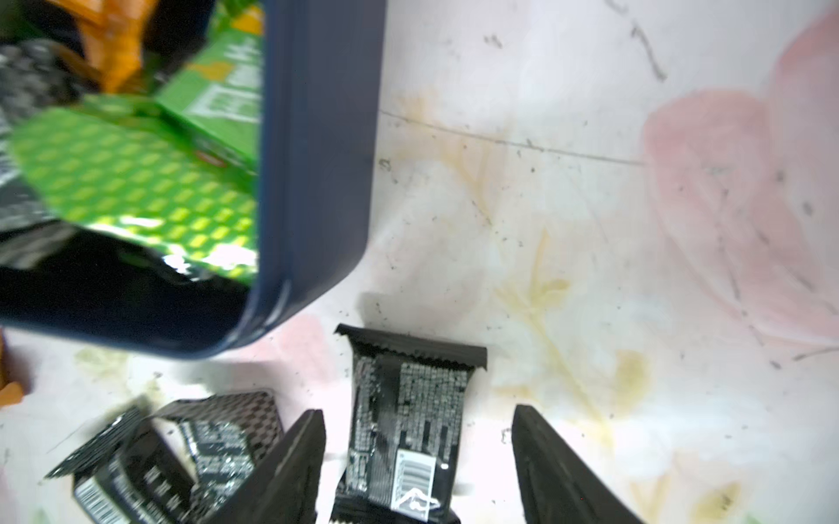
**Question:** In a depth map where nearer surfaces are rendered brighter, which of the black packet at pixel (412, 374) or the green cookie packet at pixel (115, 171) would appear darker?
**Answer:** the black packet

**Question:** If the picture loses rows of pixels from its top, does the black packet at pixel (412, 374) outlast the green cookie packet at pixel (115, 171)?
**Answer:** yes

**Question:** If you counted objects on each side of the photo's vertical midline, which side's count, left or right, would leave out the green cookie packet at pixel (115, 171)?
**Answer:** right

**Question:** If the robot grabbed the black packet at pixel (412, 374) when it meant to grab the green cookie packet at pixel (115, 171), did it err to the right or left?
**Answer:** right

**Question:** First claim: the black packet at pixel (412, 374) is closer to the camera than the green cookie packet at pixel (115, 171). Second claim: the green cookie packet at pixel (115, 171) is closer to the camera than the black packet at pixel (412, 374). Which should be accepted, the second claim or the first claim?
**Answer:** the second claim

